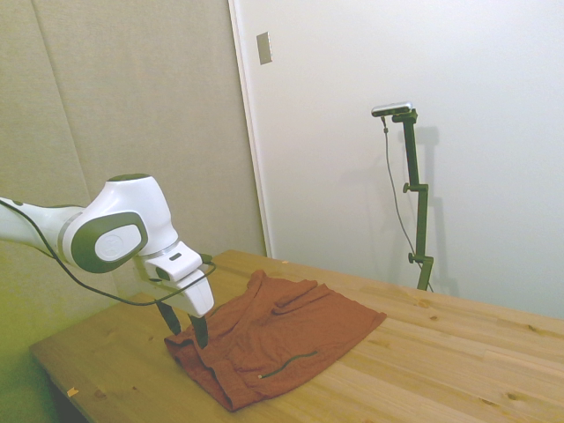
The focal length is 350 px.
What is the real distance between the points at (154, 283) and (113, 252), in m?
0.17
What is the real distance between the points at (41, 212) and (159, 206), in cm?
18.0
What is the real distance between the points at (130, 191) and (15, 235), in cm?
17.7
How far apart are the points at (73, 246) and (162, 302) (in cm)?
24.7
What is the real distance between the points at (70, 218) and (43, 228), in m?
0.06
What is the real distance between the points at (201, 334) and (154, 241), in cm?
20.6
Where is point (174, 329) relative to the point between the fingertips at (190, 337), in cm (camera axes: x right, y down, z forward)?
-3.7, -1.0, 1.7
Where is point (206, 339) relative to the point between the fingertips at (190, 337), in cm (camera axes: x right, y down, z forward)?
3.9, -0.6, -3.0
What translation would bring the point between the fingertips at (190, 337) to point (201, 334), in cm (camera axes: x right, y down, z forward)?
3.2, -2.2, -4.6
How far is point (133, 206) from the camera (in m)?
0.55
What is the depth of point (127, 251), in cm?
53.1
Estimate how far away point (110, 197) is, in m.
0.54
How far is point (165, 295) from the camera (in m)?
0.65
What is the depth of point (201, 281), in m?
0.60
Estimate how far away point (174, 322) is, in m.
0.72
